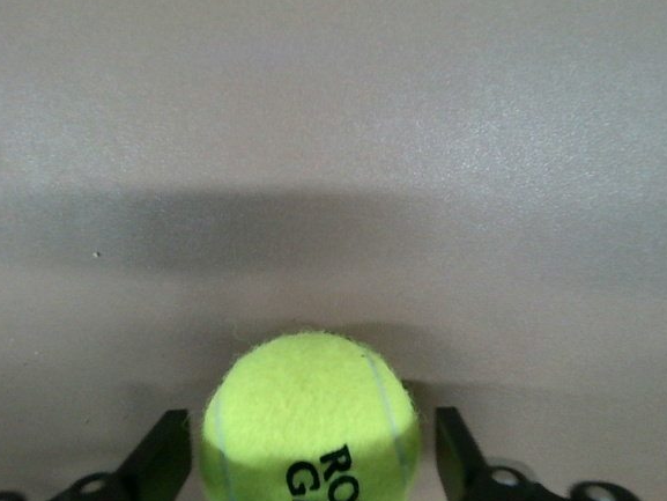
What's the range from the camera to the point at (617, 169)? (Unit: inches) 5.8 in
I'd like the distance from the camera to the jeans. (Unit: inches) The camera can't see the jeans from here.
